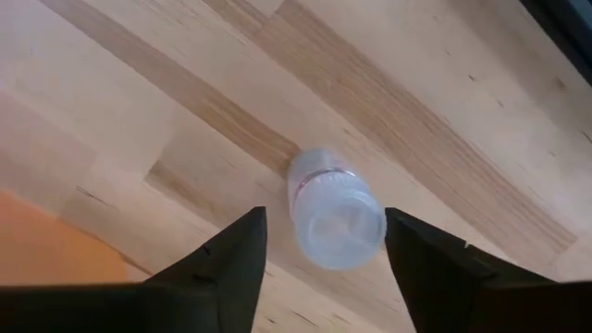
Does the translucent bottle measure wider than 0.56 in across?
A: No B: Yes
B
